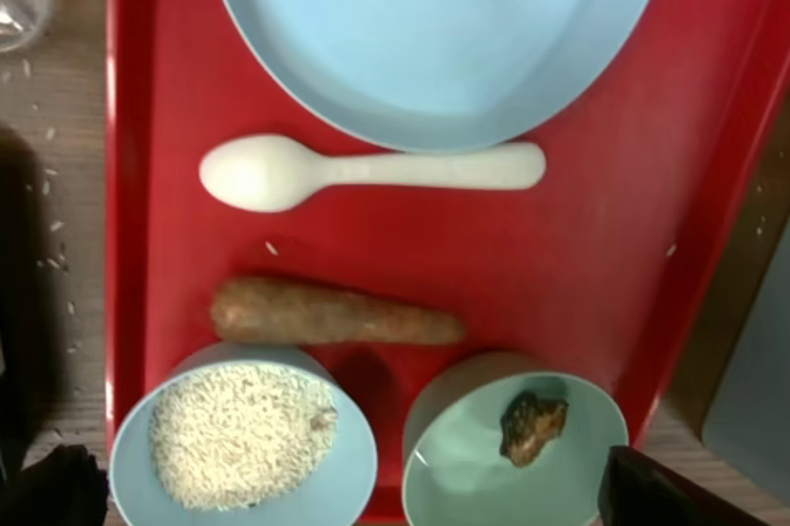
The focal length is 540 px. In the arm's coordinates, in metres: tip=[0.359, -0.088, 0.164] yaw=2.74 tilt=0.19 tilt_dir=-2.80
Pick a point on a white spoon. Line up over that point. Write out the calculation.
White spoon: pixel (264, 173)
Going straight down, the gripper lands at: (300, 239)
Gap right in the image ≈ -0.015 m
Gap up in the image ≈ 0.032 m
Image right, in the arm's axes = (cos(yaw), sin(yaw)) = (cos(2.74), sin(2.74)) = (-0.920, 0.391)
Image up, in the arm's axes = (-sin(yaw), cos(yaw)) = (-0.391, -0.920)
Move = gap right * image right + gap up * image up = -0.015 * (-0.920, 0.391) + 0.032 * (-0.391, -0.920) = (0.001, -0.035) m
Goal = tip + move = (0.359, -0.088) + (0.001, -0.035) = (0.360, -0.123) m
Distance to move = sqrt(0.001^2 + (-0.035)^2) = 0.035 m
Lined up before moving (within 0.02 m)? 0.035 >= 0.02, so no
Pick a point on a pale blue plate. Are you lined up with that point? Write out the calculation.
Pale blue plate: pixel (435, 67)
Going straight down, the gripper lands at: (300, 239)
Gap right in the image ≈ 0.061 m
Gap up in the image ≈ 0.077 m
Image right, in the arm's axes = (cos(yaw), sin(yaw)) = (cos(2.74), sin(2.74)) = (-0.920, 0.391)
Image up, in the arm's axes = (-sin(yaw), cos(yaw)) = (-0.391, -0.920)
Move = gap right * image right + gap up * image up = 0.061 * (-0.920, 0.391) + 0.077 * (-0.391, -0.920) = (-0.086, -0.047) m
Goal = tip + move = (0.359, -0.088) + (-0.086, -0.047) = (0.273, -0.135) m
Distance to move = sqrt((-0.086)^2 + (-0.047)^2) = 0.098 m
Lined up (within 0.02 m)? 0.098 >= 0.02, so no
